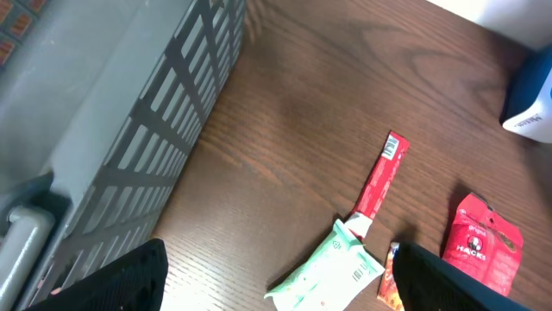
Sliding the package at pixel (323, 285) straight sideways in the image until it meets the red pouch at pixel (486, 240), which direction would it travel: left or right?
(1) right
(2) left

1

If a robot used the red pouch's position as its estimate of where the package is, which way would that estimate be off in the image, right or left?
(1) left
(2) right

2

